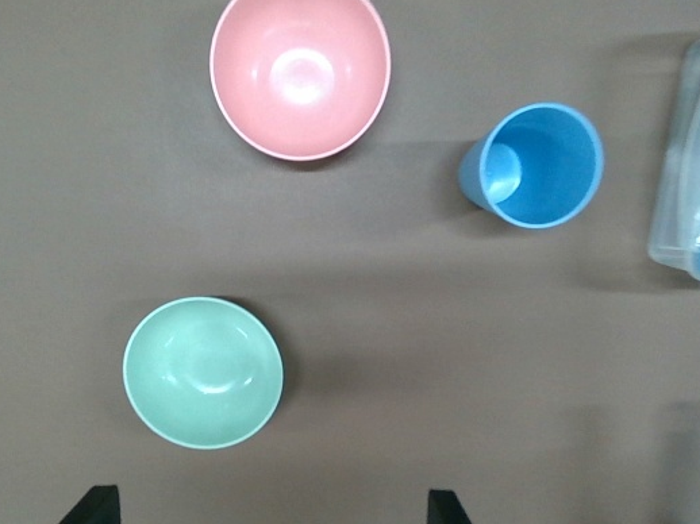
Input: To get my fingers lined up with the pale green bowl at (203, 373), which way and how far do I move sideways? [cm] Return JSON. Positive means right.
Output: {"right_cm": -8.9}
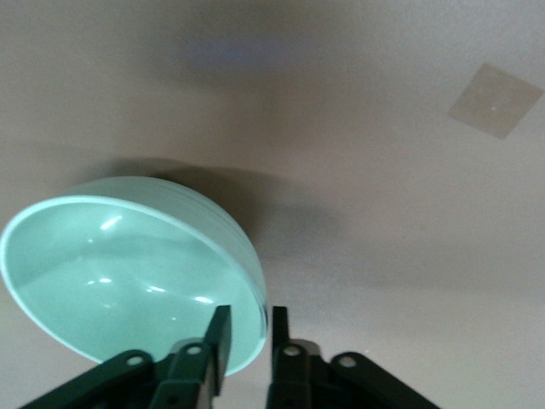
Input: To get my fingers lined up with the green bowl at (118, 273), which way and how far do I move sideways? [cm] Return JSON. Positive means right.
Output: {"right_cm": -8.5}
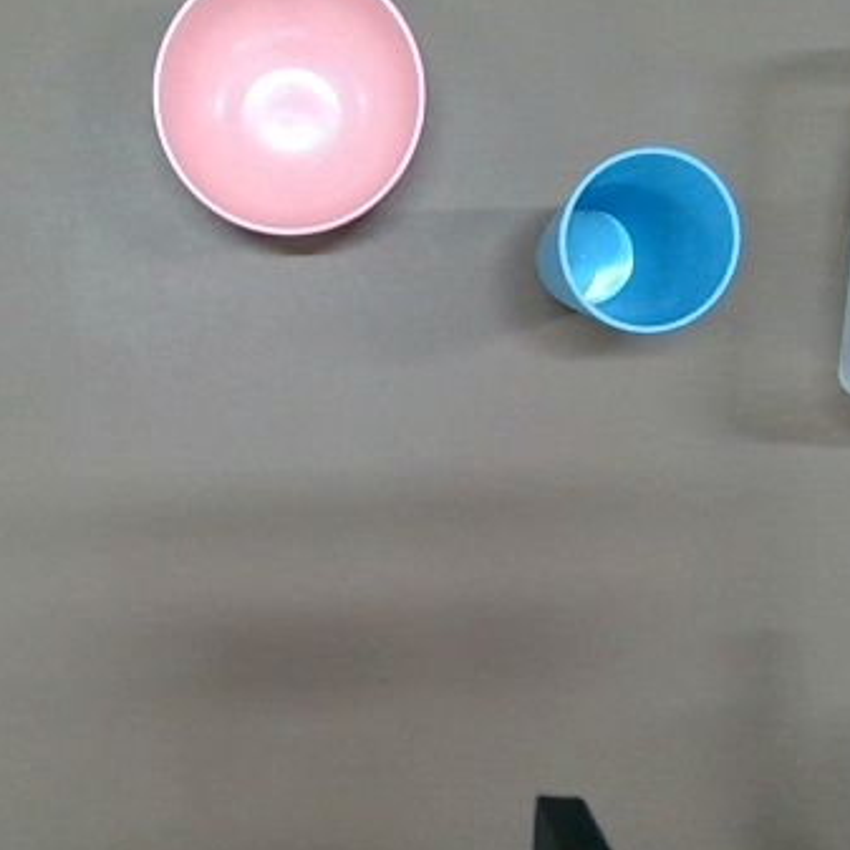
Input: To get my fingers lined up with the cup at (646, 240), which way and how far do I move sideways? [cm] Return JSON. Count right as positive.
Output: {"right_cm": 19.1}
